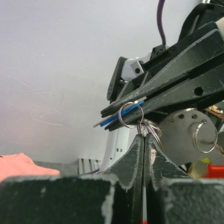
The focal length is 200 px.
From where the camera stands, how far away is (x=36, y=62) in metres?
0.711

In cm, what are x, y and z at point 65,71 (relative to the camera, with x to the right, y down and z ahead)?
(-15.4, -14.1, 73.4)

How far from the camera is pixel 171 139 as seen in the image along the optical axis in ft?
0.471

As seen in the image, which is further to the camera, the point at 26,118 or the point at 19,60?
the point at 26,118

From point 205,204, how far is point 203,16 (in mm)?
260

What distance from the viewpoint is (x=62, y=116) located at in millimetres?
782

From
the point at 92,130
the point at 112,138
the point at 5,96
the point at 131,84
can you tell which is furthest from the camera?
the point at 92,130

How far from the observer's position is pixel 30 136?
30.86 inches

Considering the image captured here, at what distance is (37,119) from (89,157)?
24.8 cm

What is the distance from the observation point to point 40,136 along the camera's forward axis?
2.593 feet

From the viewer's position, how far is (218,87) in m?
0.160

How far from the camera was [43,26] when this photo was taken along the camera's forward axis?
680 millimetres

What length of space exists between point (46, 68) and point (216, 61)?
0.643 m

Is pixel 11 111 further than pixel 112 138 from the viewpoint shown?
Yes

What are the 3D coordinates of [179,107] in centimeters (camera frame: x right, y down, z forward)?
(6.1, -0.4, 17.6)

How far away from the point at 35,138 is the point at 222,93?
728 millimetres

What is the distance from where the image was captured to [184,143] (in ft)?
0.464
